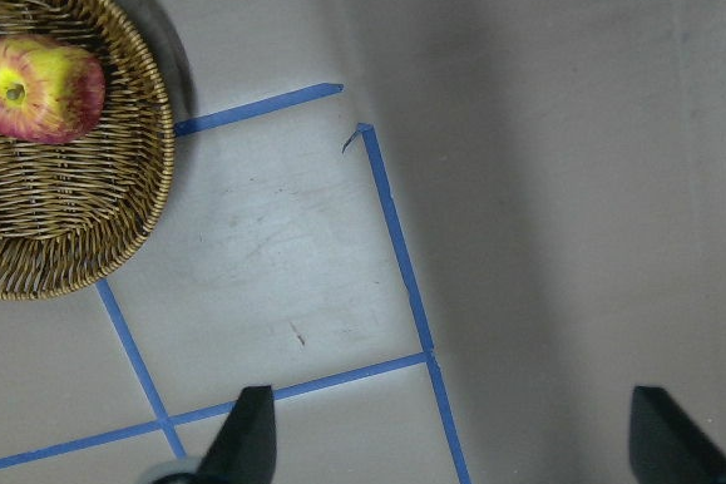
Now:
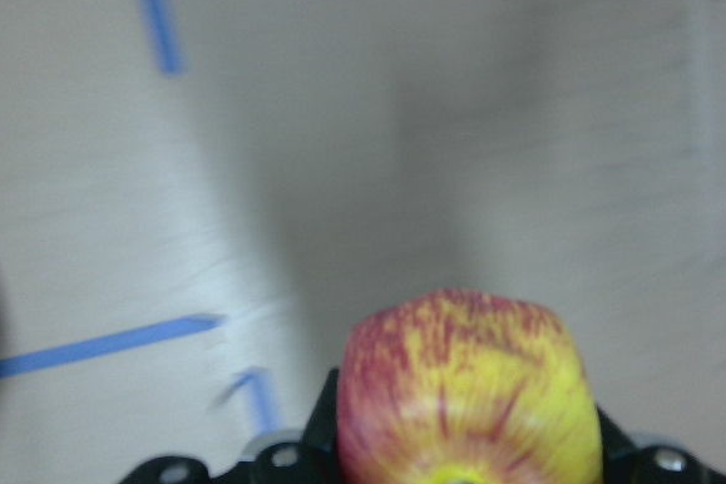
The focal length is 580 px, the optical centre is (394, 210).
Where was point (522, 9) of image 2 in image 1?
out of view
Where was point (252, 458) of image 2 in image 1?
on the gripper
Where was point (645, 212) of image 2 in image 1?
out of view
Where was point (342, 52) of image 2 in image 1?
out of view
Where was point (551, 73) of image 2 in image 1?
out of view
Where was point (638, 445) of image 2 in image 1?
on the gripper
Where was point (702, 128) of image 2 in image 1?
out of view
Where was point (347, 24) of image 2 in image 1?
out of view
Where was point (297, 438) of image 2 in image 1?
on the gripper
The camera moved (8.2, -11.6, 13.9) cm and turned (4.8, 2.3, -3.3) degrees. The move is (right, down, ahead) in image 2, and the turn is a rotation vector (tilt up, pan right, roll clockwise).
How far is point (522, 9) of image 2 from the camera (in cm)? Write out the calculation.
In image 1: out of view, so can't triangulate
Estimated depth ≈ 25.2 cm
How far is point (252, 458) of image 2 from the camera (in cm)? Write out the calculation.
In image 1: it moves with the camera, so can't triangulate
Estimated depth ≈ 11.1 cm
